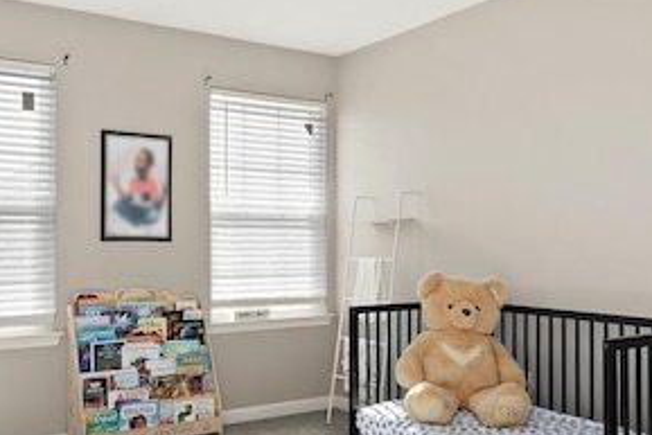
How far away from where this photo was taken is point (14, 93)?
3.88 meters

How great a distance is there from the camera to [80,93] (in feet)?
13.4

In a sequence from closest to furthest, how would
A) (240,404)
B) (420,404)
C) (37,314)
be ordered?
(420,404)
(37,314)
(240,404)

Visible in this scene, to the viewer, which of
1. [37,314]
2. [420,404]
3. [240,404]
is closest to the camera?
[420,404]

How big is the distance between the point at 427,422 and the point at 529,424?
44 centimetres

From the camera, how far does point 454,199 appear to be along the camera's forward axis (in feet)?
13.9

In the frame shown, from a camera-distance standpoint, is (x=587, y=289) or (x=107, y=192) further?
(x=107, y=192)

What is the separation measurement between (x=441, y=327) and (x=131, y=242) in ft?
6.13

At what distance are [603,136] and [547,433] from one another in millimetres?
1361

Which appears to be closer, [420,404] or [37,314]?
[420,404]

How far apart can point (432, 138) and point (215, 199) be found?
1390mm

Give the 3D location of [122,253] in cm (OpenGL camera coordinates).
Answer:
(-119, -21, -423)

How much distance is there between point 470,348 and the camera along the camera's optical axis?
11.4 feet

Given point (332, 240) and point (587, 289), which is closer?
point (587, 289)

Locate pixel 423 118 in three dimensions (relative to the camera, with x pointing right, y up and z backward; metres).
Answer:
(0.57, 0.59, -4.46)

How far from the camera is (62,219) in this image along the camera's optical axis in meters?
4.00

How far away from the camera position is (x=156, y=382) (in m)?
4.11

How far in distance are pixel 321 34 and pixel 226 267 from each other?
159 centimetres

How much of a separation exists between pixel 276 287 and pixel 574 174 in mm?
2099

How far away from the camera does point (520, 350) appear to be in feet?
12.3

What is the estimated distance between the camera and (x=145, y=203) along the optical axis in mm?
4296

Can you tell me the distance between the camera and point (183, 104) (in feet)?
14.7

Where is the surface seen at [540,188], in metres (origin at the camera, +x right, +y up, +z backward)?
(1.06, 0.15, -3.75)
